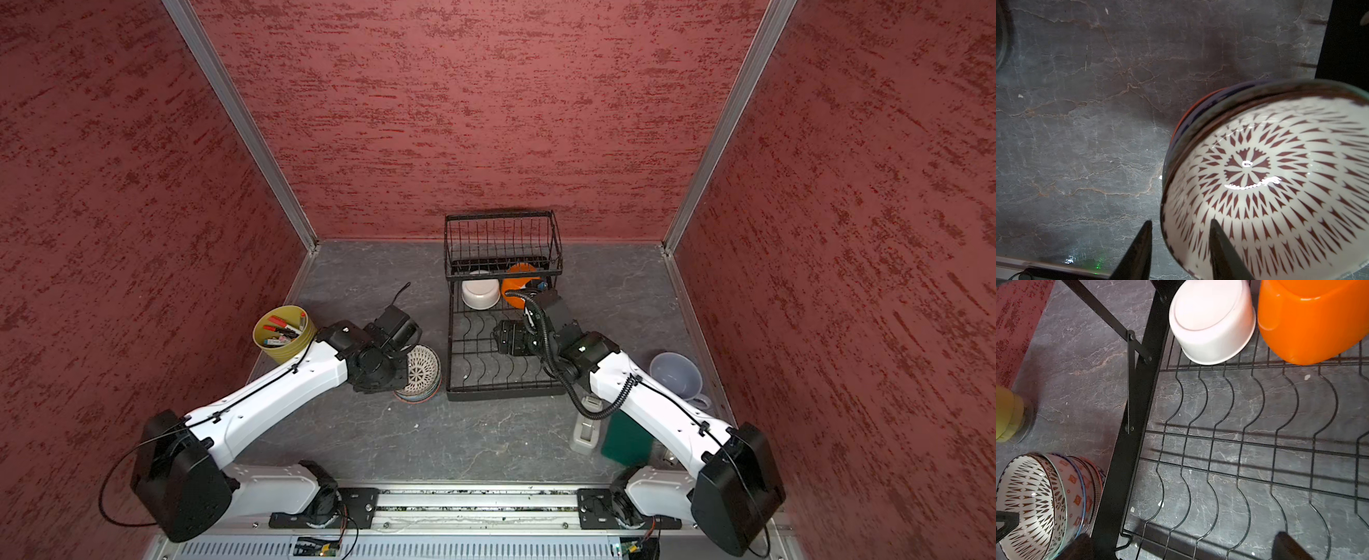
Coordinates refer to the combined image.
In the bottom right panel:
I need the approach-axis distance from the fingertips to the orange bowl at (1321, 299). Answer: ~139 mm
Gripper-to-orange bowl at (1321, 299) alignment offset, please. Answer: 120 mm right, 92 mm up
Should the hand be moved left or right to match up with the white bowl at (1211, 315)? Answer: right
